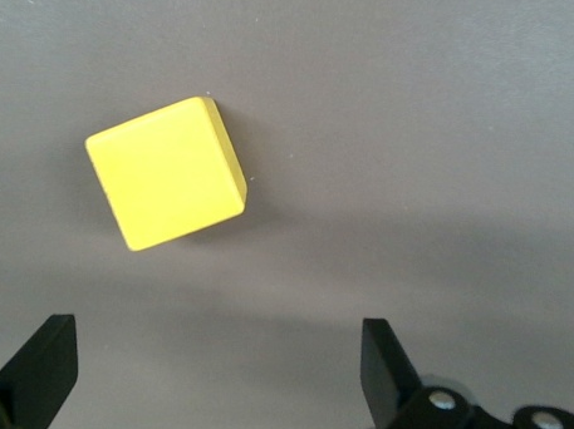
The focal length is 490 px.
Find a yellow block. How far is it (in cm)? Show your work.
Position in the image: (167, 167)
Edge pixels: (146, 114), (192, 231)
Apparent span = sqrt((192 - 146)^2 + (231 - 114)^2) = 126 px
Actual span ≈ 5.0 cm
Distance = focal length * actual span / apparent span = 490 * 5.0 / 126 = 19.4 cm
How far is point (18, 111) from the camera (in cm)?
23.5
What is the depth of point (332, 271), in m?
0.244
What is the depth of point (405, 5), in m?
0.228
